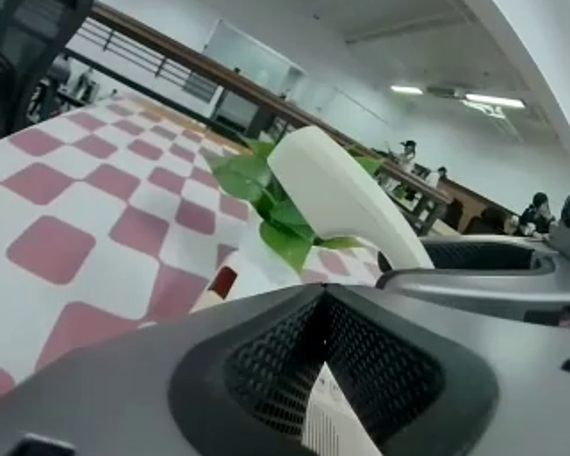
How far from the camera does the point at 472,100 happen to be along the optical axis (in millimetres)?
3395

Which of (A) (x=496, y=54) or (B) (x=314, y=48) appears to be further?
(B) (x=314, y=48)

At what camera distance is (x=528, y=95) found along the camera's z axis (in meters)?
2.858

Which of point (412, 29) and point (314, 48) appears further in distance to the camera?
point (314, 48)

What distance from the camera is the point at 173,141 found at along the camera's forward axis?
2.176ft

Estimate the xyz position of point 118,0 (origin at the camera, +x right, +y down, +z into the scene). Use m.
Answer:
(-3.496, -4.106, 3.685)

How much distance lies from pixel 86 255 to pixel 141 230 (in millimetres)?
88

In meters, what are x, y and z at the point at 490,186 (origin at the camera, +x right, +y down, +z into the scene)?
(3.854, -0.589, 4.205)

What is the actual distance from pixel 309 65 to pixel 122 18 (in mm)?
4901

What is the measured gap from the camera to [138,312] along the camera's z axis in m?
0.245

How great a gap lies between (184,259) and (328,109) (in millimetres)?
5404

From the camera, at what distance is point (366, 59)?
15.613ft

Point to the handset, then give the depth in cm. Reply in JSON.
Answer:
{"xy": [333, 193], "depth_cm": 11.9}

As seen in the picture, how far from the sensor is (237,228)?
473 mm

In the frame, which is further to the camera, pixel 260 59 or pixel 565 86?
pixel 260 59

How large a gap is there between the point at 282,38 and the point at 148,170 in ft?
17.965

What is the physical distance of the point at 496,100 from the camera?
3051 millimetres

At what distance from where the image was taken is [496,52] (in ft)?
8.283
